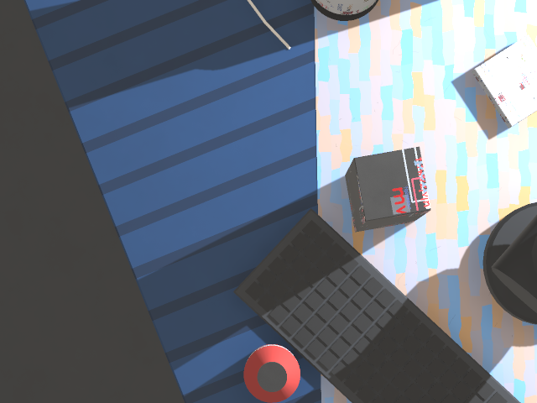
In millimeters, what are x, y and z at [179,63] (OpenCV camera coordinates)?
(-102, -159, 1961)

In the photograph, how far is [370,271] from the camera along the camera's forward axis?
193.0 cm

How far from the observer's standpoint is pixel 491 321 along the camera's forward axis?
6.362ft

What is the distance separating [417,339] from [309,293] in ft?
0.436

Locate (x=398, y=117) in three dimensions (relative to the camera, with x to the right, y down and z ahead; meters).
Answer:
(0.150, -0.096, 1.956)

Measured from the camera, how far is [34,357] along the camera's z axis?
100.43 inches

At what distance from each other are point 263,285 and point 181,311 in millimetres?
99

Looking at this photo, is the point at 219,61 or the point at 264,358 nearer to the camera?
the point at 264,358

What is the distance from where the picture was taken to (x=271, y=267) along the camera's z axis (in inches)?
75.89

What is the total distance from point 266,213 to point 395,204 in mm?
248

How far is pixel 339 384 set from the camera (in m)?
1.921

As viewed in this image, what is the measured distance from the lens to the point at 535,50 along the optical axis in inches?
76.17

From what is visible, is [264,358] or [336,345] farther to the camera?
[336,345]

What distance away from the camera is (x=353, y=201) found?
6.137 feet

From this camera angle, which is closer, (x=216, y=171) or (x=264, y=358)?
(x=264, y=358)

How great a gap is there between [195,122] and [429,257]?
0.308m

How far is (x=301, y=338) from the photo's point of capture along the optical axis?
6.305ft

